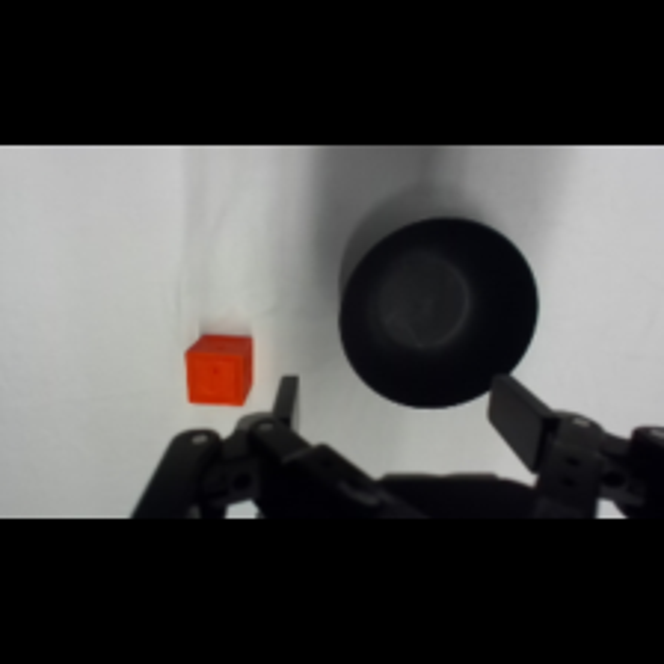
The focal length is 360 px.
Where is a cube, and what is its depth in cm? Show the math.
Position in the image: (220, 369)
Edges: (219, 336), (219, 404)
Size in pixels = 404 - 336 = 68 px
Physical size ≈ 7.1 cm
Depth = focal length * physical size / size in pixels = 360 * 7.1 / 68 = 37.6 cm
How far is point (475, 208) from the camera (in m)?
0.35
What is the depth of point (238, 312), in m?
0.38
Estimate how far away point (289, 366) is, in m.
0.40
